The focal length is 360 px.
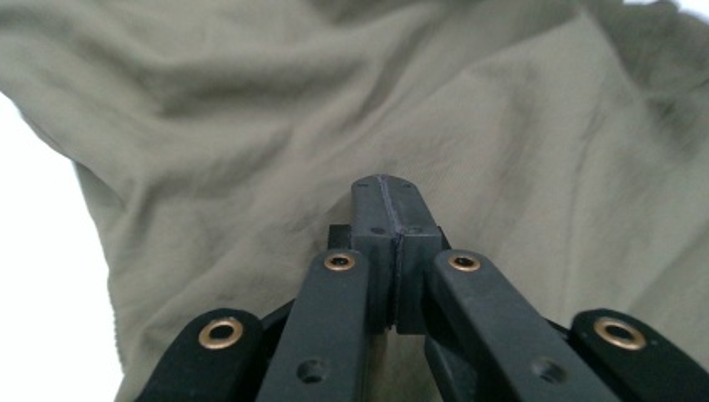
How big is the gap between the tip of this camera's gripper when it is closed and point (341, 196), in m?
0.052

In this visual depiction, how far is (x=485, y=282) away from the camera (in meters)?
0.072

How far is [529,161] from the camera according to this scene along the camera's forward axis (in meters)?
0.176

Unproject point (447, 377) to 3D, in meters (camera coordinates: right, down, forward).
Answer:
(0.019, 0.036, 0.073)

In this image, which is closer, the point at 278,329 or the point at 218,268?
the point at 278,329

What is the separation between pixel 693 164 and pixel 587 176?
0.055 metres

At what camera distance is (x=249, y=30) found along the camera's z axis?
0.648 ft

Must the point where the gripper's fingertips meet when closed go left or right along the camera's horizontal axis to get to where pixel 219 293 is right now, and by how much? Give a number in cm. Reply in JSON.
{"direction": "left", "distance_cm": 5.7}

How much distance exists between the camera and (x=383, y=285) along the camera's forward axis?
8.9cm

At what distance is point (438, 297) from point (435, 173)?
4.14 inches

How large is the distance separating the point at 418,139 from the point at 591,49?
119mm

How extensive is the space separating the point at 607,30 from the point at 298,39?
180 mm

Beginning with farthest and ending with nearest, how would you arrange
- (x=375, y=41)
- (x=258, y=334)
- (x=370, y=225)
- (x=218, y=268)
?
(x=375, y=41) → (x=218, y=268) → (x=370, y=225) → (x=258, y=334)

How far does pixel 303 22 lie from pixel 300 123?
0.211 ft

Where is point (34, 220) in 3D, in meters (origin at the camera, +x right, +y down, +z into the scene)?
(-0.136, 0.008, 0.152)

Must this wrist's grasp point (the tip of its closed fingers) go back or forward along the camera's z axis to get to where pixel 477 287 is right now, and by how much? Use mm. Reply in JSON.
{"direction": "back", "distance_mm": 43}

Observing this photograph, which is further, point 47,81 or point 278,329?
point 47,81

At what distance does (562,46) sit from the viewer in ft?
0.667

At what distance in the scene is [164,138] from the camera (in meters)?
0.172

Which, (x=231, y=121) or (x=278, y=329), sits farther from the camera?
(x=231, y=121)

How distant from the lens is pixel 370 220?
0.306 ft

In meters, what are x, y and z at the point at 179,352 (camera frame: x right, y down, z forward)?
(-0.028, 0.024, 0.057)

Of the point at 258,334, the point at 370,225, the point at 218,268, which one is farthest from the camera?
the point at 218,268

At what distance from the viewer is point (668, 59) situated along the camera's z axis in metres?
0.204

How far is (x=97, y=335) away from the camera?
0.427 feet

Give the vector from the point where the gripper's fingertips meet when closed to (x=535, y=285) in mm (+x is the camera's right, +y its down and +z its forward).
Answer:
(62, 26, 28)

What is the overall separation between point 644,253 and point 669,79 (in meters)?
0.110
